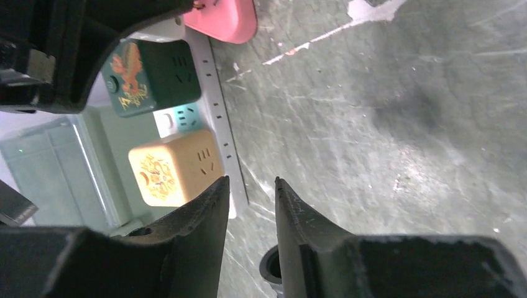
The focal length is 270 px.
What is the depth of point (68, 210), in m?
0.335
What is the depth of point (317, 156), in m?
0.209
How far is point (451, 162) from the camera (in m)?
0.141
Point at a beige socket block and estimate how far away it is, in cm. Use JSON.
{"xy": [176, 162], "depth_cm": 22.0}
